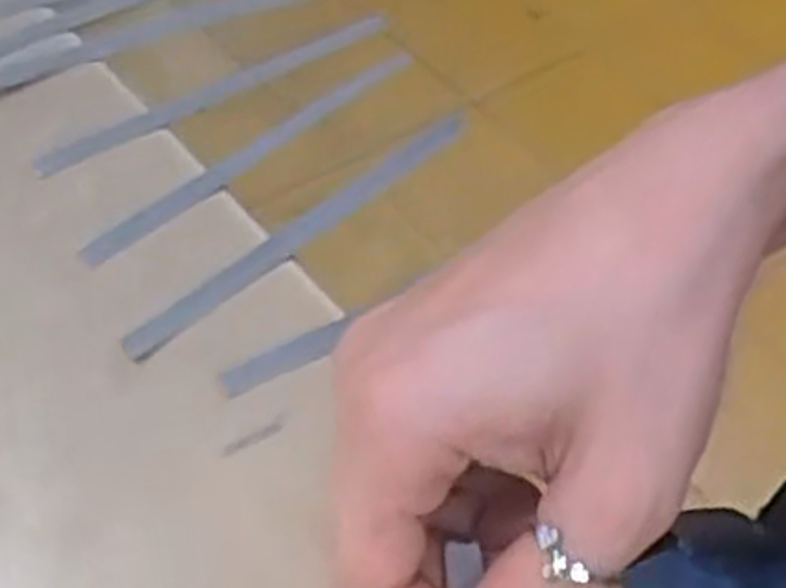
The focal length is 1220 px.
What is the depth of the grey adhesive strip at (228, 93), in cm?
39.5
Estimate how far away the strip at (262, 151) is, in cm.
37.7
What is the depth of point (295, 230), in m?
0.35
